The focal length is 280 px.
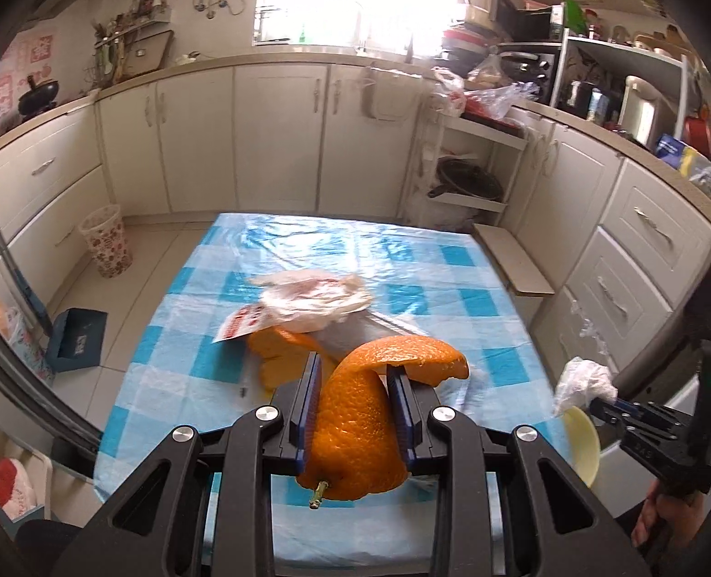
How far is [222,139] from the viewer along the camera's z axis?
94.6 centimetres

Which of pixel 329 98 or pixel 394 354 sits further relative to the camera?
pixel 329 98

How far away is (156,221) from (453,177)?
55.43 inches

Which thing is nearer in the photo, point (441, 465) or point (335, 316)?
point (441, 465)

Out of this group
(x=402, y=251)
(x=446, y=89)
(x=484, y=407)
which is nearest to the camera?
(x=484, y=407)

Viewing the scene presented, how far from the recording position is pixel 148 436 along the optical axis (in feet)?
0.594

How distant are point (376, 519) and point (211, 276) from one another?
0.351 meters

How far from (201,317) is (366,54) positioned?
1.429 m

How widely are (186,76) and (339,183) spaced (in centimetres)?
82.6

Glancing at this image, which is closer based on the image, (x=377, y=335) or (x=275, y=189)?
(x=377, y=335)

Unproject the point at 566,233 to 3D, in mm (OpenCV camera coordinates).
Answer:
(652, -169, 680)

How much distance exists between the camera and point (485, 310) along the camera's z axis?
0.374 meters

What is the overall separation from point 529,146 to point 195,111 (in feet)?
4.289

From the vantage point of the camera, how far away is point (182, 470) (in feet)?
0.160

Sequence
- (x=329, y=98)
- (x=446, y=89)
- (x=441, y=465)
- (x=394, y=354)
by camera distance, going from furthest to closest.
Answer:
(x=329, y=98), (x=446, y=89), (x=394, y=354), (x=441, y=465)

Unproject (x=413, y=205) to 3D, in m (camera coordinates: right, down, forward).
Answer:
(0.235, -0.336, 1.081)

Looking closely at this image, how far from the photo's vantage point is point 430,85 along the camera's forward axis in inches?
31.43

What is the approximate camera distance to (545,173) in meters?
0.741

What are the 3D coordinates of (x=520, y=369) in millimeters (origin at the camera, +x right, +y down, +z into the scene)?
(207, 101, 298)

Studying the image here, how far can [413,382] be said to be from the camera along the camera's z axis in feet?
0.322

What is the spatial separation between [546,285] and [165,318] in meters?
0.957

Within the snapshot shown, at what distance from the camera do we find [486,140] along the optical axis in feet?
3.264

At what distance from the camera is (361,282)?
0.283m
